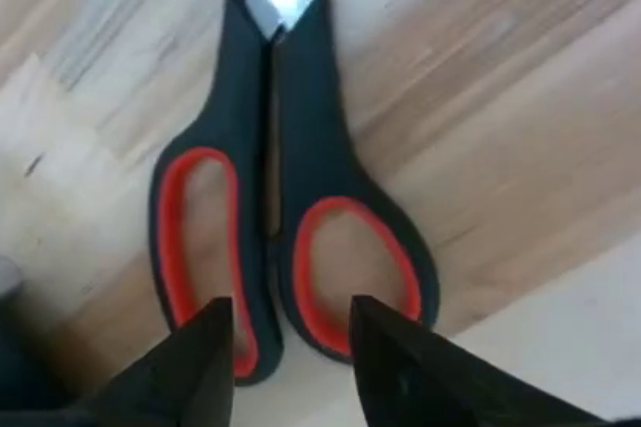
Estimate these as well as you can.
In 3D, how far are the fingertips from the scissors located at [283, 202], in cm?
3.2 cm
